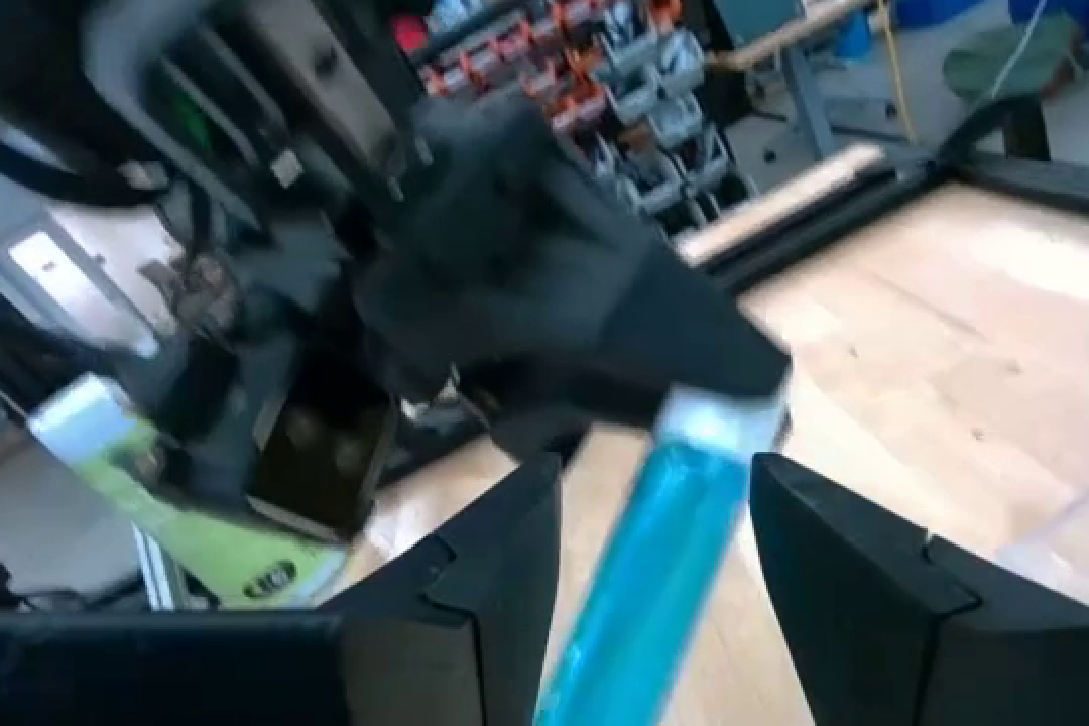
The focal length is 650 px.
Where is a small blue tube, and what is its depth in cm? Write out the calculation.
Pixel: (610, 686)
Endpoints: (609, 543), (711, 586)
Size in the image = √((711 − 609)² + (586 − 543)²) = 111 px
True size ≈ 2.0 cm
Depth = focal length × true size ÷ size in the image = 650 × 2.0 ÷ 111 = 11.7 cm
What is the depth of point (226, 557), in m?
0.466
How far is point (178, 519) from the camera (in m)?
0.446
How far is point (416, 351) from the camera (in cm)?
13.6
